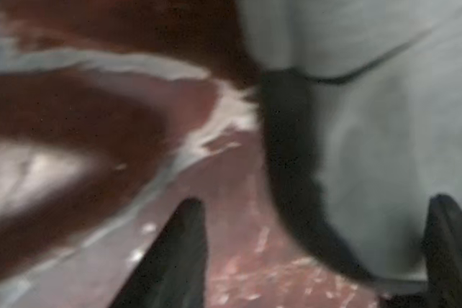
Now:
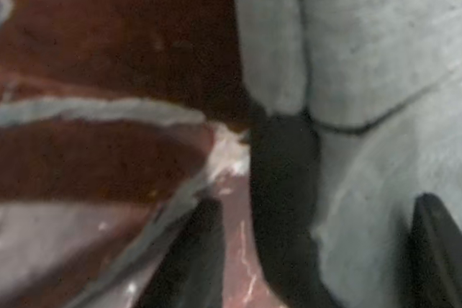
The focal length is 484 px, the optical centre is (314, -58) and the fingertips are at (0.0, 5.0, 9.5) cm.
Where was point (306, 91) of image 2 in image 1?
[294, 51]
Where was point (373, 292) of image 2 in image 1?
[377, 237]
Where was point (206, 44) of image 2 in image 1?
[204, 7]
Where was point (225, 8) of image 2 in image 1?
out of view
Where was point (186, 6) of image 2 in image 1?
out of view
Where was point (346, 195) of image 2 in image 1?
[341, 142]
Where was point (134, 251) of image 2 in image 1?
[150, 192]
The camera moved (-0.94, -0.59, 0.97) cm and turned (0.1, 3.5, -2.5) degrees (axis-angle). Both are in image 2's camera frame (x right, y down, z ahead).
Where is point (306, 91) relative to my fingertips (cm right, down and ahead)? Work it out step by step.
In image 1: (294, 51)
Lens distortion: small
With the camera's turn undone = (294, 51) rotated by (-0.1, -3.5, 2.5) degrees = (259, 51)
Disparity in x = 259 − 306 = -47 px
Pixels from centre = 259 − 314 = -55 px
Depth = (focal length × move right − pixels from centre × move ahead) ÷ disparity = (484 × (-0.94) − (-55) × 0.97) ÷ (-47) = (-454.96 − (-53.35)) ÷ (-47) = -401.61 ÷ (-47) = 8.5 cm
Right of the camera = (x − centre x) × depth ÷ focal length = (306 − 314) × 8.5 ÷ 484 = -0.1 cm
Down from the camera = (y − centre y) × depth ÷ focal length = (91 − (-58)) × 8.5 ÷ 484 = 2.6 cm
Offset = (right, down, depth) − fingertips = (-0.1, 2.6, 8.5) − (0.0, 5.0, 9.5) = (-0.1, -2.4, -1.0) cm
Between the fingers? no
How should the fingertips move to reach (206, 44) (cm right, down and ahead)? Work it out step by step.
In image 1: (204, 7)
Lens distortion: small
With the camera's turn undone = (204, 7) rotated by (-0.1, -3.5, 2.5) degrees = (170, 3)
Disparity in y = 3 − 44 = -41 px
Pixels from centre = 3 − (-58) = 61 px
Depth = (focal length × move down − pixels from centre × move ahead) ÷ disparity = (484 × (-0.59) − 61 × 0.97) ÷ (-41) = (-285.56 − 59.17) ÷ (-41) = -344.73 ÷ (-41) = 8.4 cm
Right of the camera = (x − centre x) × depth ÷ focal length = (206 − 314) × 8.4 ÷ 484 = -1.9 cm
Down from the camera = (y − centre y) × depth ÷ focal length = (44 − (-58)) × 8.4 ÷ 484 = 1.8 cm
Offset = (right, down, depth) − fingertips = (-1.9, 1.8, 8.4) − (0.0, 5.0, 9.5) = (-1.9, -3.2, -1.1) cm
Between the fingers? no
